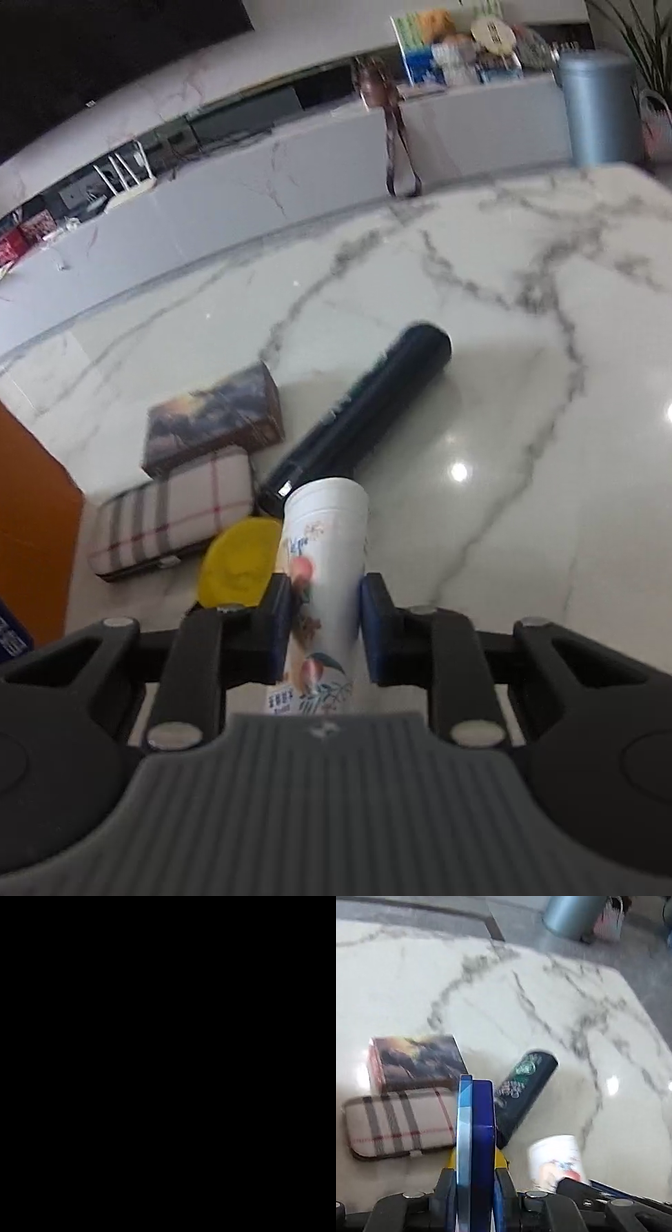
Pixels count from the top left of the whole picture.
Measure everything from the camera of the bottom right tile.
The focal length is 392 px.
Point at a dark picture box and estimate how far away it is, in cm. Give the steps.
Pixel: (417, 1063)
Edges: (368, 1066), (463, 1061)
Size in the image = √((463 − 368)² + (1066 − 1061)²) = 95 px
Physical size ≈ 9.3 cm
Depth = focal length × physical size ÷ size in the image = 392 × 9.3 ÷ 95 = 38.4 cm
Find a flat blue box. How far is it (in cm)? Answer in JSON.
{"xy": [476, 1155], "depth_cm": 12.6}
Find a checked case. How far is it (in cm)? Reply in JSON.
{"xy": [402, 1121], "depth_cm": 32.4}
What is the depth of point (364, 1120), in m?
0.313
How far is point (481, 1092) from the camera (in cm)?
13.6
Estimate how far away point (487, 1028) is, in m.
0.471
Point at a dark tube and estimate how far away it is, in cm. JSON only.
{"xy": [522, 1084], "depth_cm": 38.5}
